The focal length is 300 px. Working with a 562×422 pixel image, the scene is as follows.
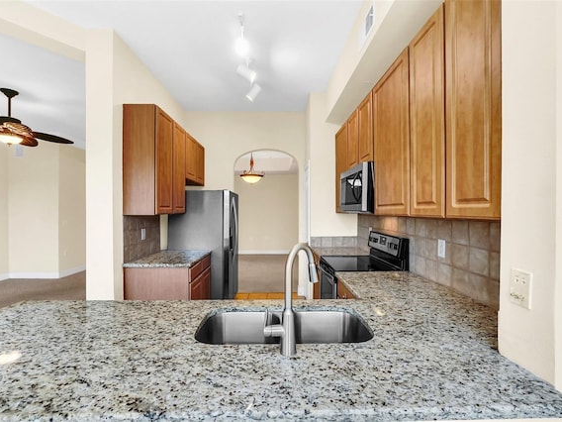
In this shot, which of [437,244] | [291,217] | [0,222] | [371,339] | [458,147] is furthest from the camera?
[291,217]

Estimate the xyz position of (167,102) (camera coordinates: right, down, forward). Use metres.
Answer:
(-1.42, -1.35, 3.77)

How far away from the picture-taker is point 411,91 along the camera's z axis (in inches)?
64.9

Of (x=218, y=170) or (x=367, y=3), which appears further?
(x=218, y=170)

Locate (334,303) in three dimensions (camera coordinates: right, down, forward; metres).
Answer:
(0.25, 0.43, 1.40)

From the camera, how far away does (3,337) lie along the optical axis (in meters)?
1.03

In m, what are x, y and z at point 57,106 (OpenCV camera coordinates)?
(-3.17, -1.48, 4.28)

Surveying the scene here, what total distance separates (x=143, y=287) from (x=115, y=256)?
0.38 metres

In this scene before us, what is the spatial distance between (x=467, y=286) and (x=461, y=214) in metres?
0.59

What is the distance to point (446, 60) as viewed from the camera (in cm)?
131

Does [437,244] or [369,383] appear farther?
[437,244]

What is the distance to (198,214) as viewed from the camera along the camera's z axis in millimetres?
3636

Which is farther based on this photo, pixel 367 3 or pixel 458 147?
pixel 367 3

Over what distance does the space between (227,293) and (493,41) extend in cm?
353

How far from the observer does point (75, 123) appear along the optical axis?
5.05 metres

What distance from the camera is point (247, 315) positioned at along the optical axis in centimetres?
134

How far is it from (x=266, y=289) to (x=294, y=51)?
357cm

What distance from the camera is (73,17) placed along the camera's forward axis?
234cm

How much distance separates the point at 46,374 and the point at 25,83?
13.4 ft

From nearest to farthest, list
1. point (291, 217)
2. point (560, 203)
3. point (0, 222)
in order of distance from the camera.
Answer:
point (560, 203), point (0, 222), point (291, 217)

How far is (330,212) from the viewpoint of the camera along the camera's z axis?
3.84m

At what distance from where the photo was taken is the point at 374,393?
716 mm

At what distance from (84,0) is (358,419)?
2.94m
